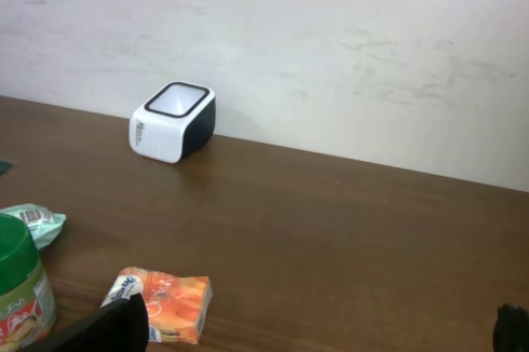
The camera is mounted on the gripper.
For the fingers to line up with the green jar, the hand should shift 0.187 m left.
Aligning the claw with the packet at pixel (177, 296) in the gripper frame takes 0.107 m left and 0.118 m down.
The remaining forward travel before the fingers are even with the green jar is 0.096 m.
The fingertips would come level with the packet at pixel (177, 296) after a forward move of 0.144 m.
